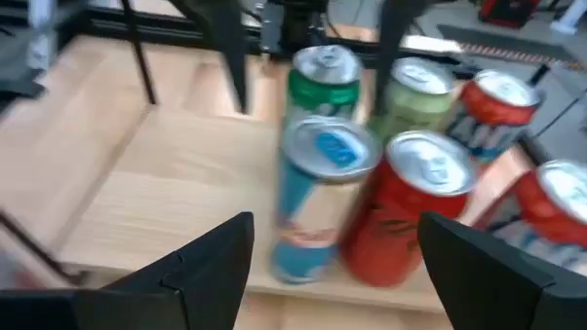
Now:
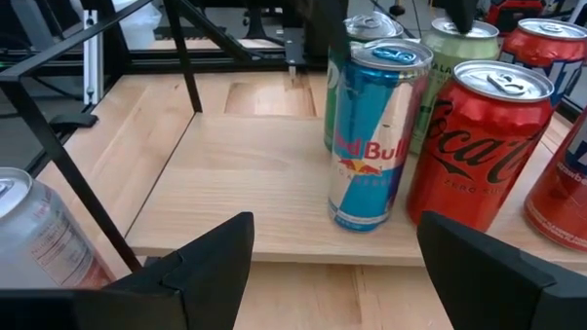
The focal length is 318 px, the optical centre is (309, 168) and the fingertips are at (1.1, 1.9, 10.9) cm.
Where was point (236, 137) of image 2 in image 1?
[191, 141]
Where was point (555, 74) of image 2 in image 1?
[499, 135]
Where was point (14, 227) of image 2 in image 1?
out of view
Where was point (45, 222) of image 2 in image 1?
out of view
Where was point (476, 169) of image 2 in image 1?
[398, 240]
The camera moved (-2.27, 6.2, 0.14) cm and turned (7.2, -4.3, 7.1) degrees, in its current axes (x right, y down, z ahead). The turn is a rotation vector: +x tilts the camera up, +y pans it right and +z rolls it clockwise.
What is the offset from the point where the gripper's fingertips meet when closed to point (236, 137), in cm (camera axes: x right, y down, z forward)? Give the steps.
In image 1: (191, 141)
Lens distortion: small
With the camera's turn undone = (191, 141) rotated by (-7.2, 4.3, -7.1) degrees = (218, 194)
Shift in y = 194 - 137 = 57 px
Pixels from centre = 194 - 168 = 26 px
Depth = (focal length · move down - pixels from centre · move ahead) / shift = (318 · 6.2 - 26 · 0.14) / 57 = (1971.6 - 3.64) / 57 = 1967.96 / 57 = 34.5 cm
Right of the camera = (x - centre x) · depth / focal length = (236 - 309) · 34.5 / 318 = -7.9 cm
Down from the camera = (y - centre y) · depth / focal length = (137 - 168) · 34.5 / 318 = -3.4 cm
Offset = (right, down, depth) - fingertips = (-7.9, -3.4, 34.5) - (1.1, 1.9, 10.9) = (-9.0, -5.3, 23.6) cm
Between the fingers? no
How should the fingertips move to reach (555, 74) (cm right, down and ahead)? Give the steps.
In image 1: (499, 135)
Lens distortion: small
With the camera's turn undone = (499, 135) rotated by (-7.2, 4.3, -7.1) degrees = (527, 149)
Shift in y = 149 - 74 = 75 px
Pixels from centre = 149 - 168 = -19 px
Depth = (focal length · move down - pixels from centre · move ahead) / shift = (318 · 6.2 - (-19) · 0.14) / 75 = (1971.6 - (-2.66)) / 75 = 1974.26 / 75 = 26.3 cm
Right of the camera ≈ 20.6 cm
Down from the camera ≈ -7.9 cm
Offset = (right, down, depth) - fingertips = (20.6, -7.9, 26.3) - (1.1, 1.9, 10.9) = (19.5, -9.8, 15.4) cm
Between the fingers? no
